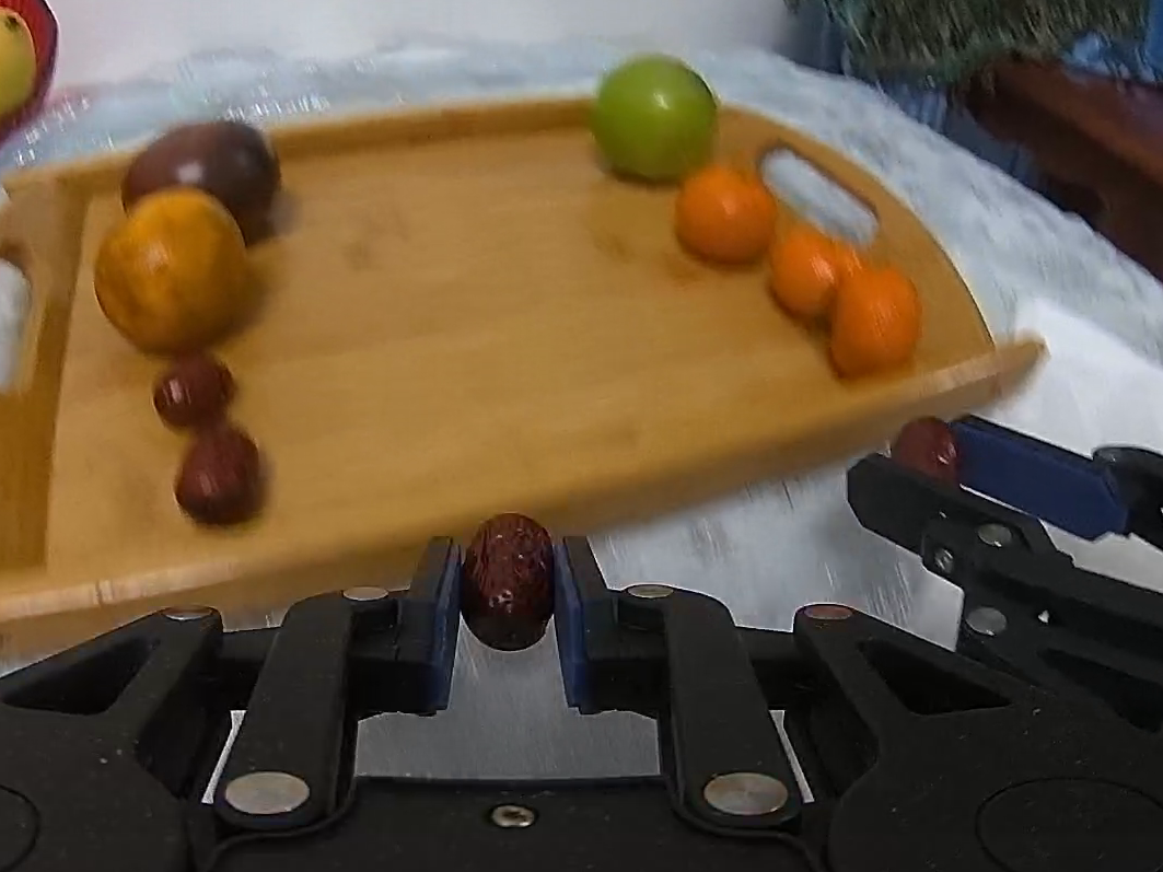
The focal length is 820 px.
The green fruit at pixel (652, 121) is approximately 2.2 in in width.
